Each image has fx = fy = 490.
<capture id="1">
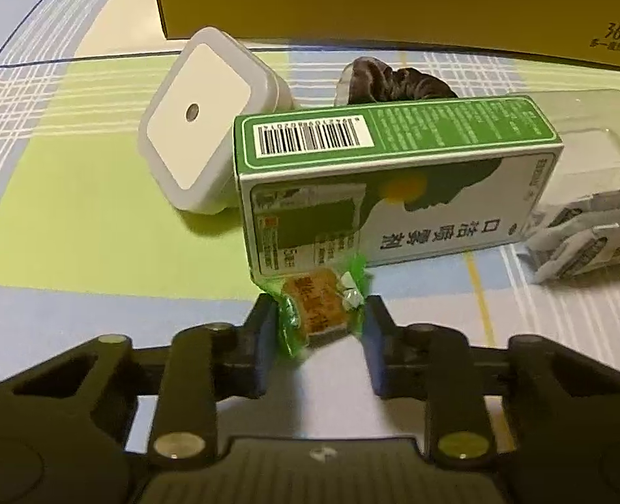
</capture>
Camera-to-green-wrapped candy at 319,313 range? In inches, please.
It's 6.1 in away.

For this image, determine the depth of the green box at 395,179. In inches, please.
6.0 in or so.

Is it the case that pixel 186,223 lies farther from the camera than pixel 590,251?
yes

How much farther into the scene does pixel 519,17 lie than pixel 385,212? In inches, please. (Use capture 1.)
Roughly 3.5 in farther from the camera.

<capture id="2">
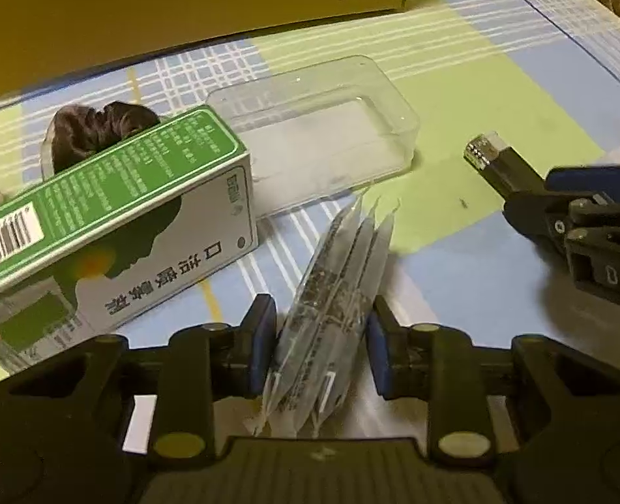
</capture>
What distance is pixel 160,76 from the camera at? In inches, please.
9.9 in from the camera.

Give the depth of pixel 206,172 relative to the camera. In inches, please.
5.8 in or so.

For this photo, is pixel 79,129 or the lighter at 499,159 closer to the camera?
pixel 79,129

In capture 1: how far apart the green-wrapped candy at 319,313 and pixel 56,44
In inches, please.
It's about 10.9 in.

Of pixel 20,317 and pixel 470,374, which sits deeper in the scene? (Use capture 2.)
It's pixel 20,317.

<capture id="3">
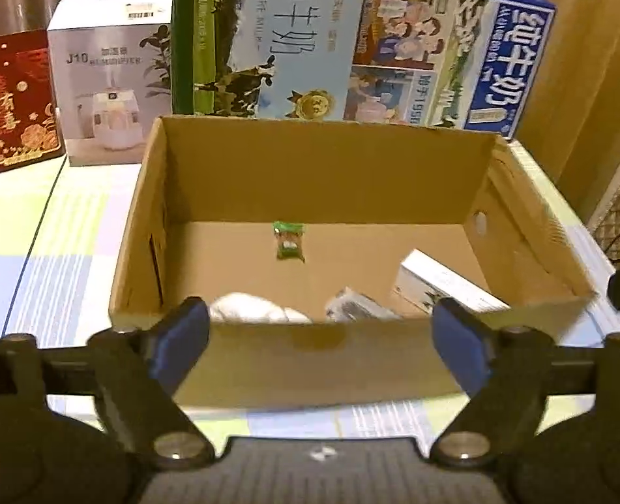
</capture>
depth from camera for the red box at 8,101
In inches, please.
Its depth is about 17.8 in.

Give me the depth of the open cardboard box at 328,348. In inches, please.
Its depth is about 11.9 in.

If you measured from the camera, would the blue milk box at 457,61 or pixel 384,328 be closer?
Should be pixel 384,328.

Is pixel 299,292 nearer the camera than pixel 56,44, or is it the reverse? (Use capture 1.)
Pixel 299,292 is closest.

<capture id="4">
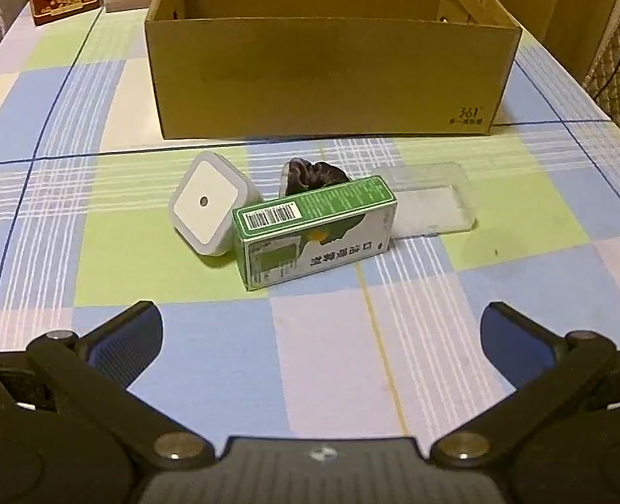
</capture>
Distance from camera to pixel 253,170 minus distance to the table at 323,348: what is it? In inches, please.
Pixel 253,170 is 4.2 in farther back.

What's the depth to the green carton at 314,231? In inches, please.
The camera is 12.9 in from the green carton at 314,231.

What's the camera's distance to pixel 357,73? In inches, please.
It's 15.9 in away.

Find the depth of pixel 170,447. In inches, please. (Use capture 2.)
About 2.5 in.

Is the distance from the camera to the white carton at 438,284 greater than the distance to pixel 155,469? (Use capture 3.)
yes

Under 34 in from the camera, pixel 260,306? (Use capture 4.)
yes

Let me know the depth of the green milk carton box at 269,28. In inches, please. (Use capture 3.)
Somewhere near 18.3 in.

